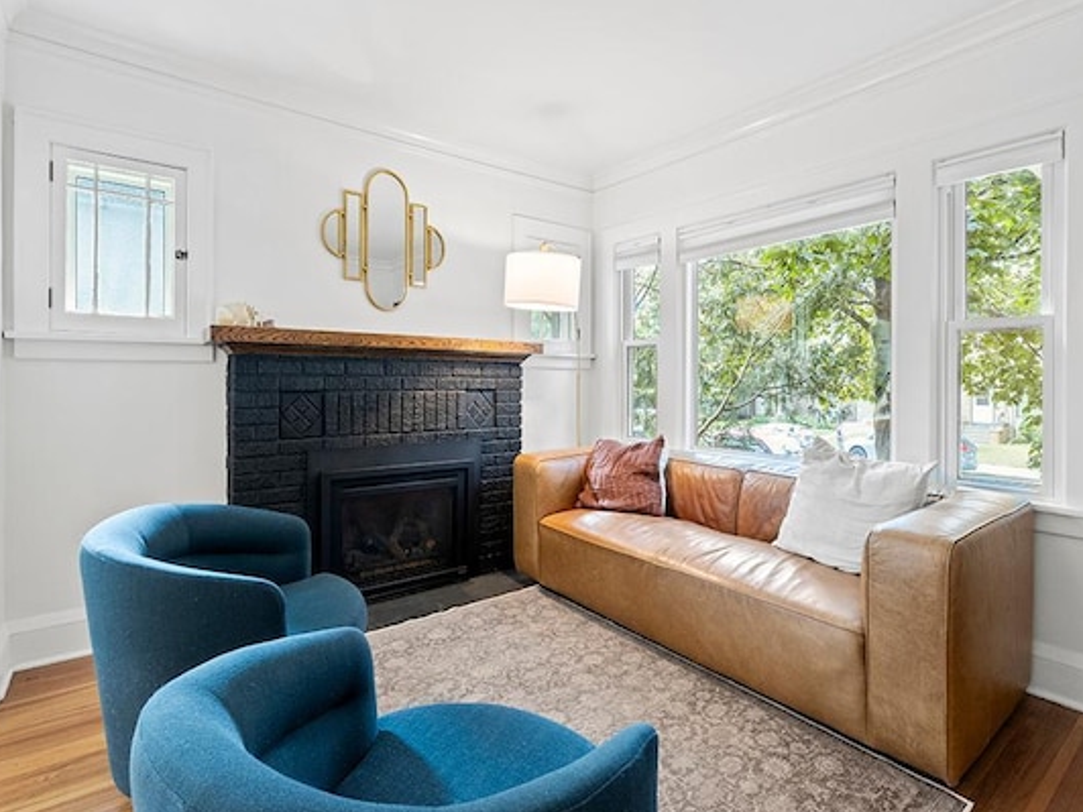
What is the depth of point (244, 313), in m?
2.781
